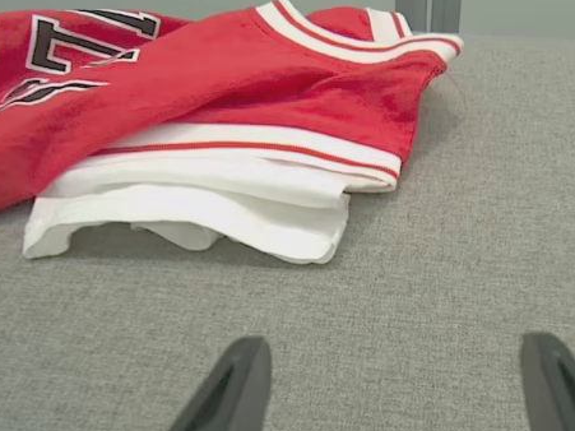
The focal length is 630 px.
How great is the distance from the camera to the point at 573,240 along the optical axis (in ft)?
0.804

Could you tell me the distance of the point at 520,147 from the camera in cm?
30.0

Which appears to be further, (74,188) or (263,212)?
(74,188)

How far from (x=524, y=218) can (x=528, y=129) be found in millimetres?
74

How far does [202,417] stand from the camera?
0.290 feet

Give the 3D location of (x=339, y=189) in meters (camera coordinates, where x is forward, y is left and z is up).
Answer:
(0.250, -0.021, 0.010)

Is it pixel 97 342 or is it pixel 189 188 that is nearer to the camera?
pixel 97 342

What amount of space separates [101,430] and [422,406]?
4.10 inches

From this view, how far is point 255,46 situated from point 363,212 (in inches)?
4.15

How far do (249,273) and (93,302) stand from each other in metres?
0.059

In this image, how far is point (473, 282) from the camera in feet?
0.765

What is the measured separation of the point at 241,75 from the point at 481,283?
141 mm

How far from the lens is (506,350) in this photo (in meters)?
0.208

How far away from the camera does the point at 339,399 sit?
0.201 meters

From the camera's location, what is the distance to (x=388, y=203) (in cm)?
27.3

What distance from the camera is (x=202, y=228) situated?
0.262 meters

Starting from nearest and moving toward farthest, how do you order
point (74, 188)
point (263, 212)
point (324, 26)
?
1. point (263, 212)
2. point (74, 188)
3. point (324, 26)

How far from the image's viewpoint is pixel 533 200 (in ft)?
0.875

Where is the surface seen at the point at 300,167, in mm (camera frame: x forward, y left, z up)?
(260, -6, 19)

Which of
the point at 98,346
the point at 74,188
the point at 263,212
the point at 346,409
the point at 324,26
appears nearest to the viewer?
the point at 346,409

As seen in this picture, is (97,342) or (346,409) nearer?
(346,409)

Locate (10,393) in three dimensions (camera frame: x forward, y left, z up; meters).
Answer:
(0.219, 0.093, -0.061)

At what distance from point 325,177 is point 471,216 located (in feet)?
0.209
